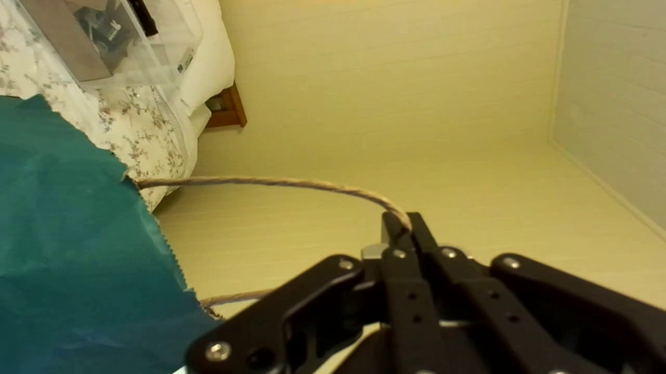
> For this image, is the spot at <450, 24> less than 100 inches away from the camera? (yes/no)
yes
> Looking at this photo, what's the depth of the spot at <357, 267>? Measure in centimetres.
12 centimetres
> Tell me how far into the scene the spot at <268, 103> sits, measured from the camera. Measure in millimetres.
1744 millimetres
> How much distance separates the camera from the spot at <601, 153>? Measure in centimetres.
135 centimetres
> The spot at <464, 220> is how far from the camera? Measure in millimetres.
1309 millimetres
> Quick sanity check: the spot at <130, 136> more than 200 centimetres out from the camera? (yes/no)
no
